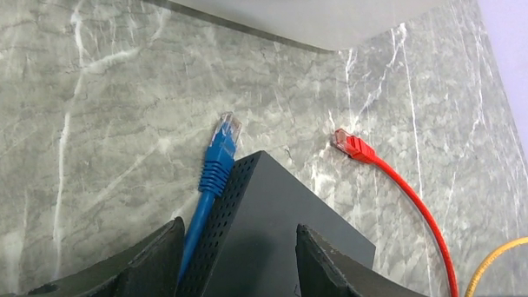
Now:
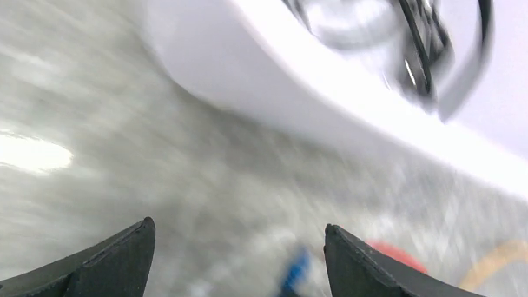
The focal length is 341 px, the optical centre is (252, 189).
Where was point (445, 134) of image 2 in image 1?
moved
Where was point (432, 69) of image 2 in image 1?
out of view
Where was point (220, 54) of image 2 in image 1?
out of view
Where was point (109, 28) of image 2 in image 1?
out of view
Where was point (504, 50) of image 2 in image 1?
out of view
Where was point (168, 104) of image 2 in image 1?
out of view
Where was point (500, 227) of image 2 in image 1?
[456, 114]
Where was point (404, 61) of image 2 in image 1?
out of view
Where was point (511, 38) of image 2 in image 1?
out of view
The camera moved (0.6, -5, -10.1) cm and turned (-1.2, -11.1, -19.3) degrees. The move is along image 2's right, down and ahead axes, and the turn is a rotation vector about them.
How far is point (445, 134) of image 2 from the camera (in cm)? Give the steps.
In image 1: it moved, so can't triangulate
Estimated depth ≈ 14.4 cm
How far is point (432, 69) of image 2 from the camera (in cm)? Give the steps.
In image 1: out of view, so can't triangulate
Estimated depth ≈ 35.1 cm
